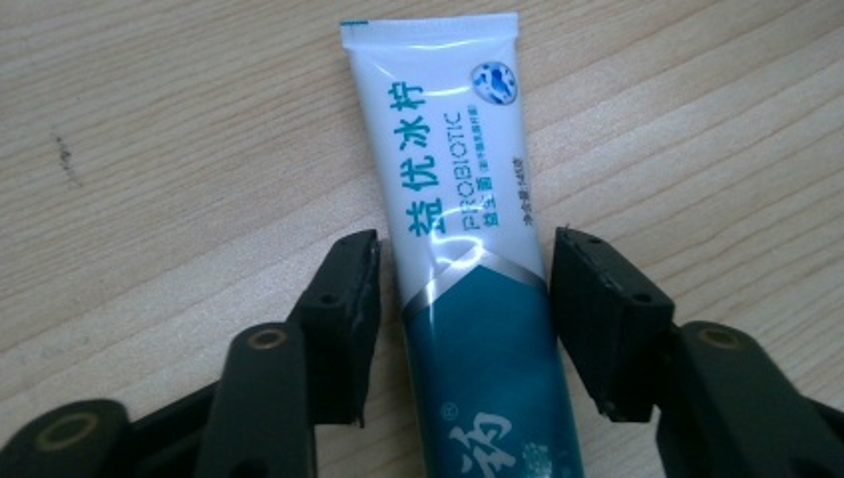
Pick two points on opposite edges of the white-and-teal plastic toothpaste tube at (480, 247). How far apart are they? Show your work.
Real size ≈ 3.3 cm
Endpoints: (395, 259), (537, 239)
Apparent size = √((537 − 395)² + (259 − 239)²) = 143 px
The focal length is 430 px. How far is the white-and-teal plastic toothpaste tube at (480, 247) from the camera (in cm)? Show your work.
Depth = focal length × real size / apparent size = 430 × 3.3 / 143 = 9.9 cm
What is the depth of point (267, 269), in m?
0.11
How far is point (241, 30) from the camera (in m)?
0.12
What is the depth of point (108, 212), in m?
0.11
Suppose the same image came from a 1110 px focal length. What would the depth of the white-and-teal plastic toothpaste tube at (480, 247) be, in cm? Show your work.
Depth = focal length × real size / apparent size = 1110 × 3.3 / 143 = 25.6 cm
